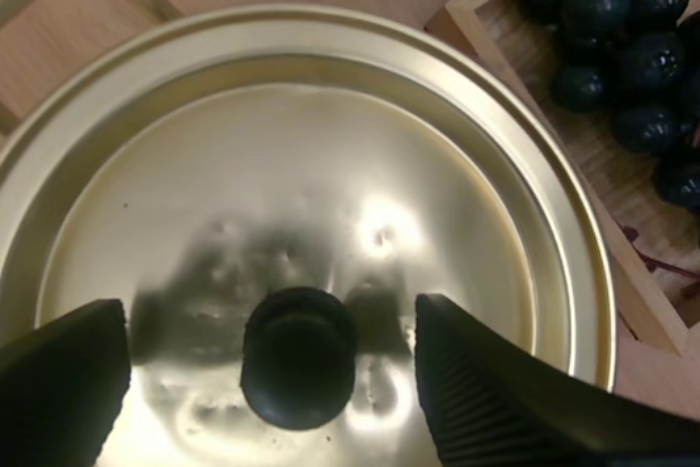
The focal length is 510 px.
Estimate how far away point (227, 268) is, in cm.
12.8
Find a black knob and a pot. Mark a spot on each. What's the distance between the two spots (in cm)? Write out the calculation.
Black knob: at (300, 336), depth: about 10.3 cm
Pot: at (243, 155), depth: about 13.2 cm
Offset in the image plane: about 4.2 cm
Depth offset = 13.2 - 10.3 = 2.9 cm
Straight-line distance = sqrt(offset in the image plane^2 + depth offset^2) = sqrt(4.2^2 + 2.9^2) = 5.1 cm
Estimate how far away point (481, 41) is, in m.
0.18
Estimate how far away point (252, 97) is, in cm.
13.3
